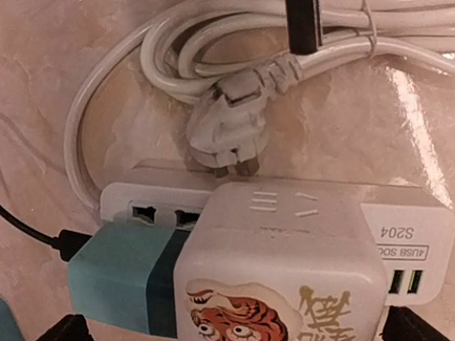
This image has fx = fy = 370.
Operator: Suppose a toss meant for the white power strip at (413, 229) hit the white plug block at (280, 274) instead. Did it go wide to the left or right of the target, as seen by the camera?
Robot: left
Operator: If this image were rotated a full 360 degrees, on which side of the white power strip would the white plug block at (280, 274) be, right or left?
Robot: left
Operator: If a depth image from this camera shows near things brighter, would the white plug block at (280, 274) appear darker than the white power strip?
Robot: no
